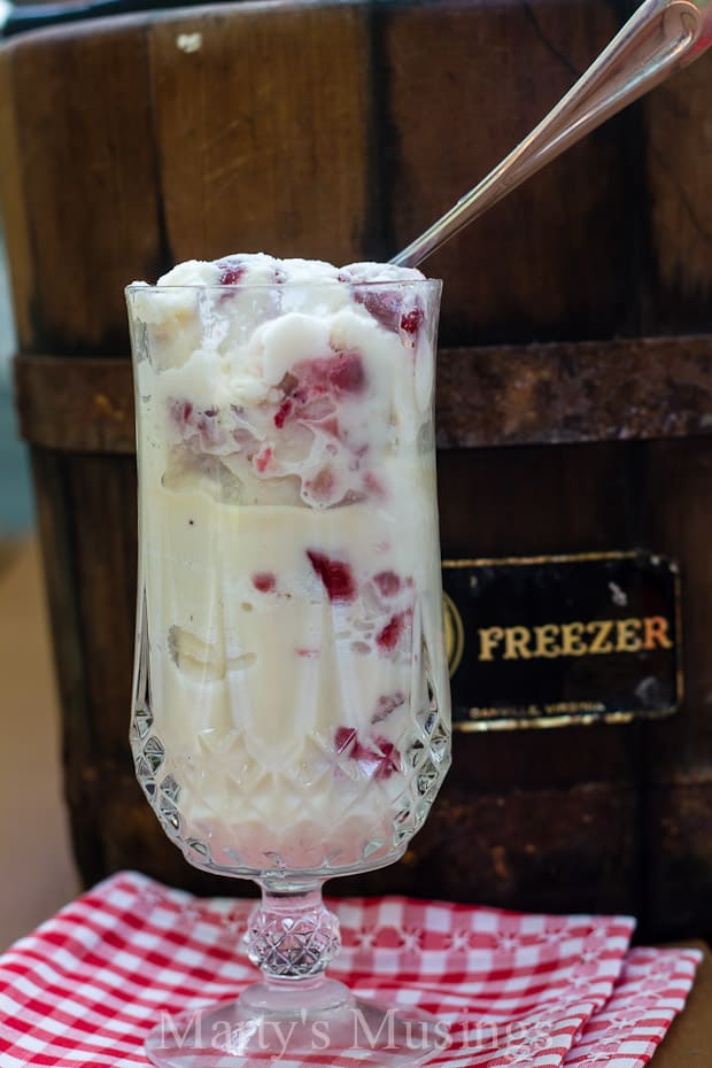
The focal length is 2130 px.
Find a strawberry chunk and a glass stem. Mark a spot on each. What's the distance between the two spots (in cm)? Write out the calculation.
Strawberry chunk: at (369, 753), depth ≈ 51.5 cm
Glass stem: at (292, 936), depth ≈ 53.8 cm
Gap in the image plane ≈ 5.2 cm
Depth gap = 53.8 - 51.5 = 2.3 cm
Distance = sqrt(gap in the image plane^2 + depth gap^2) = sqrt(5.2^2 + 2.3^2) = 5.7 cm
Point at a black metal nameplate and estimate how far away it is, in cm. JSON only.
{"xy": [562, 640], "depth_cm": 59.7}
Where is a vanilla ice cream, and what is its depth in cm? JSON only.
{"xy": [288, 562], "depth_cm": 50.1}
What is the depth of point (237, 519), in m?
0.501
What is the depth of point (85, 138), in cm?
60.0
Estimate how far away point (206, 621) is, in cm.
51.0
